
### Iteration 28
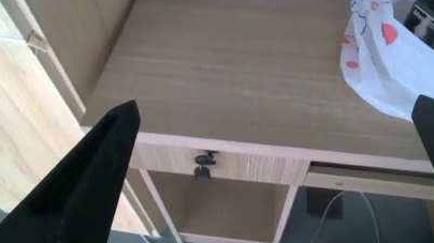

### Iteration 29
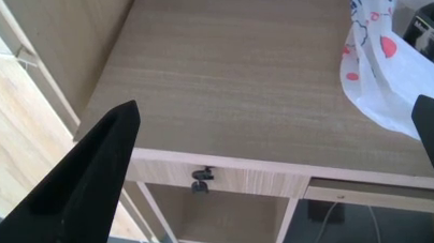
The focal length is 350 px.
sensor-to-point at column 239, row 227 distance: 98.3 centimeters
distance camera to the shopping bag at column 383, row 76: 43.6 centimeters
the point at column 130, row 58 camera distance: 54.3 centimeters
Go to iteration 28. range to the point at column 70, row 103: 51.4 centimeters
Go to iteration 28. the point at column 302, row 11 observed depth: 60.0 centimeters
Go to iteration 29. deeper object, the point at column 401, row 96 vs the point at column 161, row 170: the point at column 161, row 170
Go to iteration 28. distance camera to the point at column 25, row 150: 67.2 centimeters
